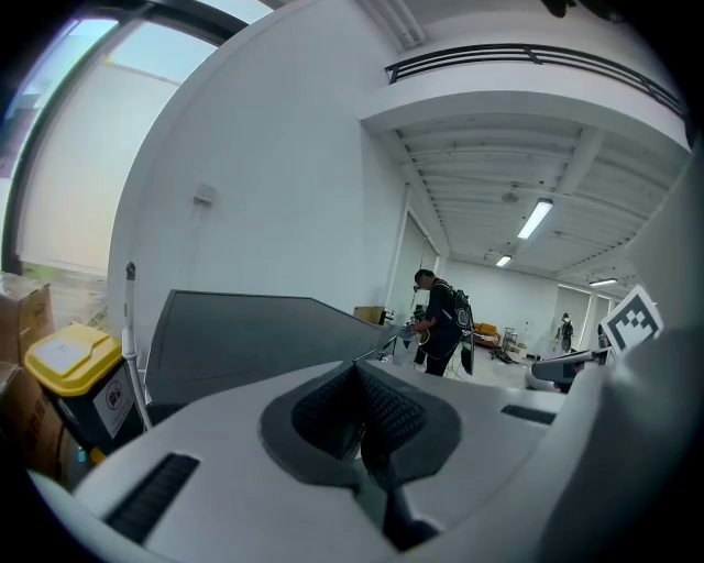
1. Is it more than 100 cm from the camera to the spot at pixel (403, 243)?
yes
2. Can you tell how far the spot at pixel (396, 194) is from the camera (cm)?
181.6
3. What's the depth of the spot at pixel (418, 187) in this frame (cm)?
209.4
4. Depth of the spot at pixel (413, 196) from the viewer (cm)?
222.8
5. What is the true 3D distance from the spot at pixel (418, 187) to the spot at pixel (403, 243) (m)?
0.864
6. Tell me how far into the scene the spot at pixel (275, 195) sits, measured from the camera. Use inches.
31.4
